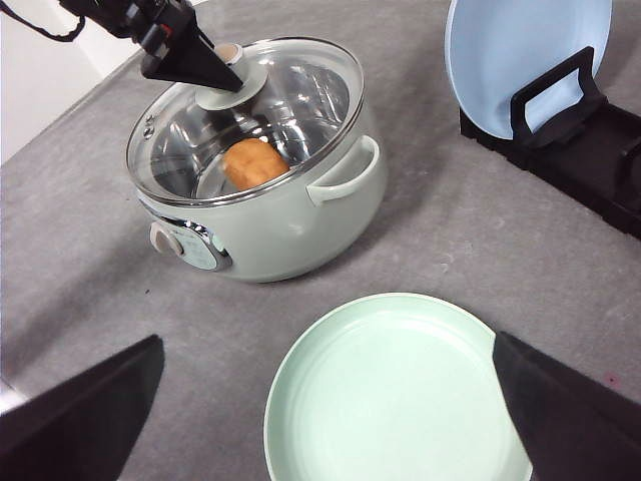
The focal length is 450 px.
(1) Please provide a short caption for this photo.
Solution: A robotic gripper reaches for the lid of a cooking pot on a grey surface beside two plates.
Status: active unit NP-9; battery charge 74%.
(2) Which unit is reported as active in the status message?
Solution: The active unit is NP-9.
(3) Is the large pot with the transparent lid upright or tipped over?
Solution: Upright
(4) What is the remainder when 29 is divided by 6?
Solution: The remainder is five
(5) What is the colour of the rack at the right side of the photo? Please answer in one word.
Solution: Black
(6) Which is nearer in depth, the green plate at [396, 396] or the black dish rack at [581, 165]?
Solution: The green plate.
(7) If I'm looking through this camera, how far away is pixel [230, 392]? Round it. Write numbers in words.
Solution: Forty-one centimetres.
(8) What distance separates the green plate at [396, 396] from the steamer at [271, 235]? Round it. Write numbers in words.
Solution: Seventeen centimetres.
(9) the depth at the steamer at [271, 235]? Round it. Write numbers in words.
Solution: Thirty-nine centimetres.
